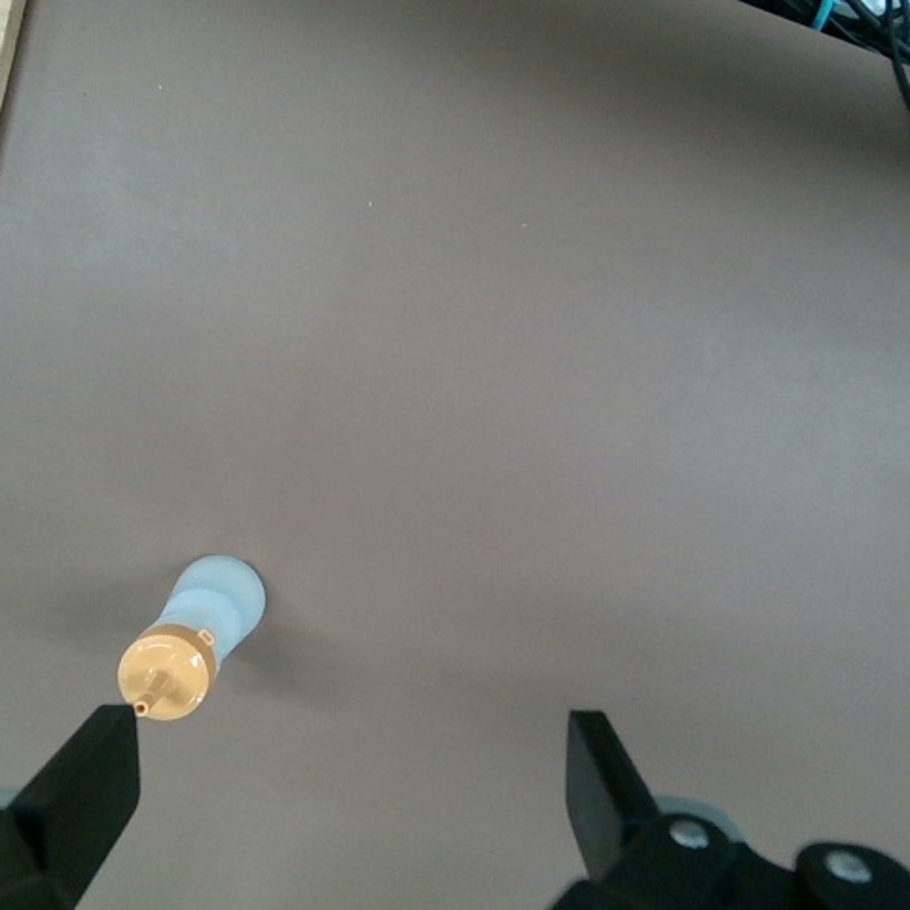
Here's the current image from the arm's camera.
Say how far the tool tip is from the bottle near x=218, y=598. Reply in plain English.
My estimate: 36.6 cm.
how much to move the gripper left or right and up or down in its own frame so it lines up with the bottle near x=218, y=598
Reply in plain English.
You'd move 11.6 cm left and 7.7 cm down.
